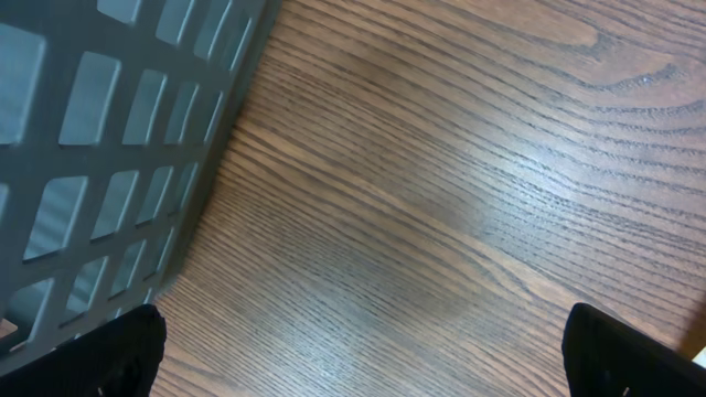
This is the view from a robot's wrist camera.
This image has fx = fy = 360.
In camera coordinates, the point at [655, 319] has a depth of 19 centimeters.
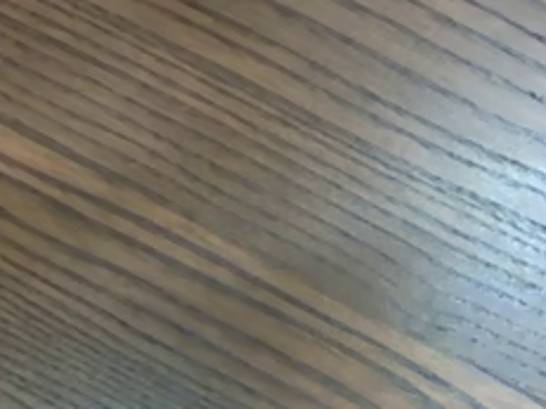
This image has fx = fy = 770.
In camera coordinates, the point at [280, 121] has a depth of 21 centimeters.
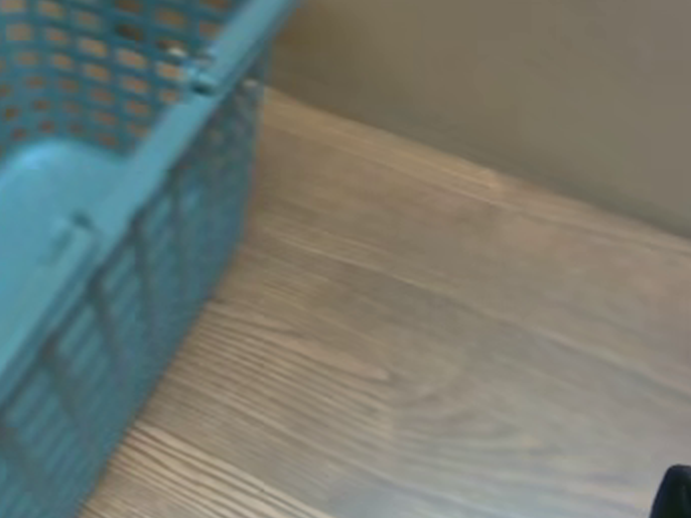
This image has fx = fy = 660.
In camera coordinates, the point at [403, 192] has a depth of 64 centimeters.
